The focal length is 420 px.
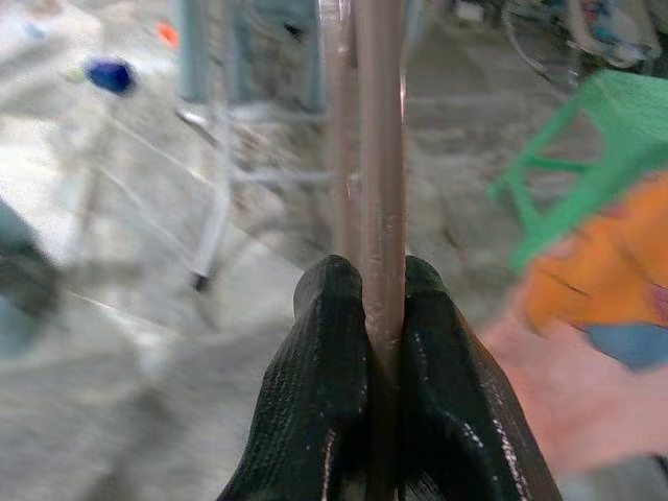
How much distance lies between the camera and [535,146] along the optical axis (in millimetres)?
1081

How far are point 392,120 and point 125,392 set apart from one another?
0.838m

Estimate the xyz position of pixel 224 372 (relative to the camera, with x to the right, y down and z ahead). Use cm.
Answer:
(-20.8, 23.6, 79.5)

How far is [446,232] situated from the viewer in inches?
42.51

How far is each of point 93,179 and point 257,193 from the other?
0.395 m

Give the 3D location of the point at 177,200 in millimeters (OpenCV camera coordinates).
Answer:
(-378, -109, 1015)

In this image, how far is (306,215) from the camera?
1.043 metres

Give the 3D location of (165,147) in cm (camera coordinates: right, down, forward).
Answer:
(-45.2, -26.2, 112.3)

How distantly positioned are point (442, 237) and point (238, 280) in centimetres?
51.0

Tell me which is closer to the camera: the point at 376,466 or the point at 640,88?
the point at 376,466

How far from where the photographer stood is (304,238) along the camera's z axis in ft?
3.272

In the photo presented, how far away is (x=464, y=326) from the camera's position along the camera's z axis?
6.7cm

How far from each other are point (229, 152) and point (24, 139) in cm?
51.0

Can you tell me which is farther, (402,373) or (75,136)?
(75,136)

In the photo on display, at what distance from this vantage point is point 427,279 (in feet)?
0.250

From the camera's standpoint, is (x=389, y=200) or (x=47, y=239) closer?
(x=389, y=200)

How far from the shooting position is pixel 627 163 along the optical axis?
86.1 cm

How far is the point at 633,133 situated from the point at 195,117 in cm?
106.6

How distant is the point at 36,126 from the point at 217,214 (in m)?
0.567

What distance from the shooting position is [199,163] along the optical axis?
1105 mm

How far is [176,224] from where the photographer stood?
3.186 ft
